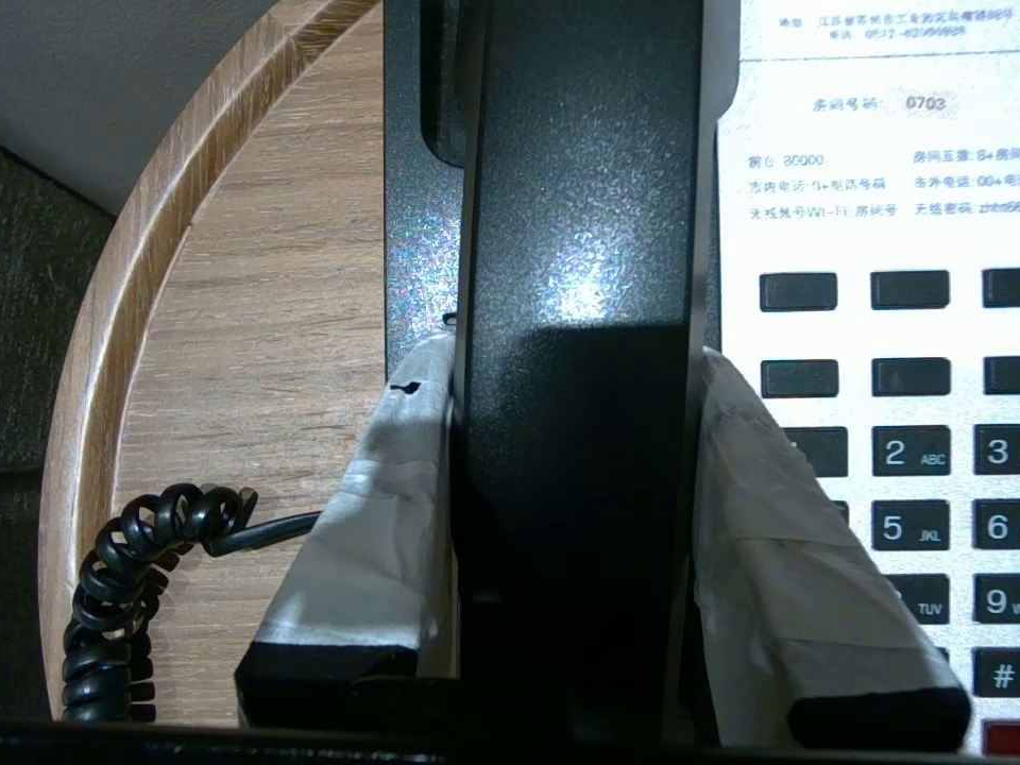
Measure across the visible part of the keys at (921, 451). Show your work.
True size ≈ 1.5 cm
Edge pixels: (872, 451), (949, 451)
Size in the image = 949 - 872 = 77 px
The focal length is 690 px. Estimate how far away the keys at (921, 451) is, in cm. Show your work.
Depth = focal length * true size / size in the image = 690 * 1.5 / 77 = 13.4 cm
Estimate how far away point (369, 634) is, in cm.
7.0
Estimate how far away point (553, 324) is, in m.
0.102
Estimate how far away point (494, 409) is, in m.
0.104
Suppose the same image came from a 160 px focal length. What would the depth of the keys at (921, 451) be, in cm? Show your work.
Depth = focal length * true size / size in the image = 160 * 1.5 / 77 = 3.1 cm
